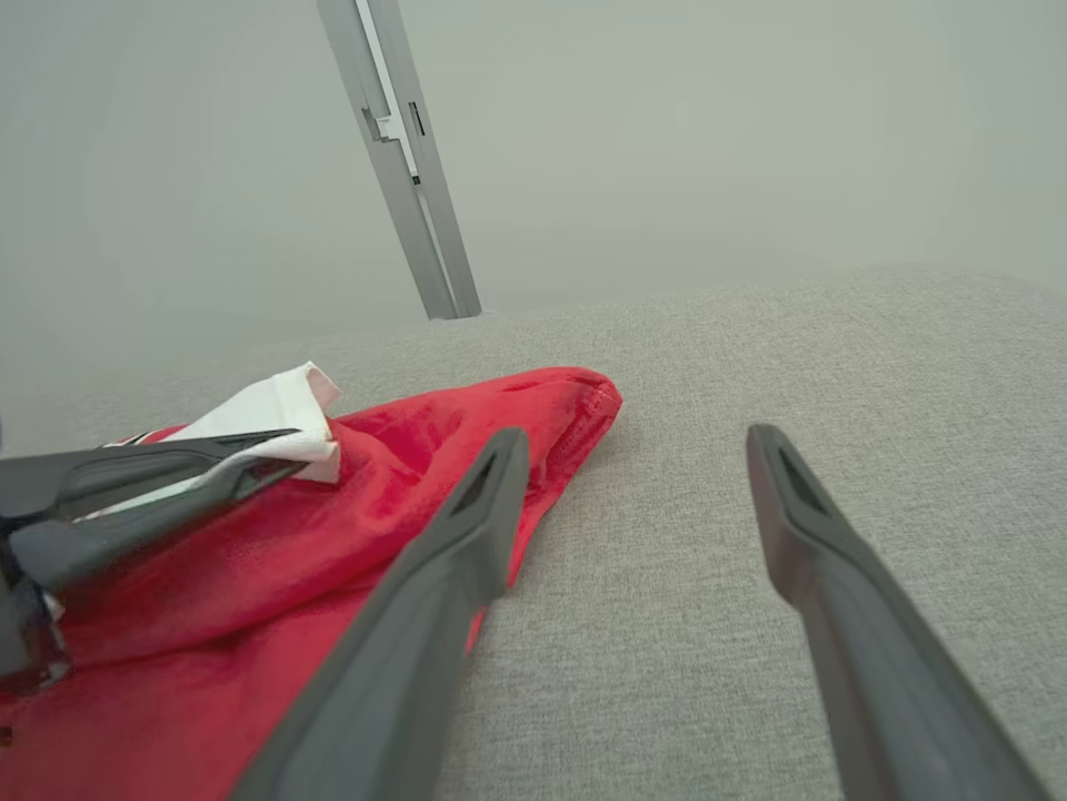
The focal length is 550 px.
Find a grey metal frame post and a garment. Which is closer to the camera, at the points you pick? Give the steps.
Grey metal frame post: at (417, 193), depth ≈ 68.0 cm
Garment: at (199, 638), depth ≈ 18.3 cm
Comparison: 18.3 < 68.0
Answer: garment
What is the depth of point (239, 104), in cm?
61.2
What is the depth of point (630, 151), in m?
0.66
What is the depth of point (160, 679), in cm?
17.7
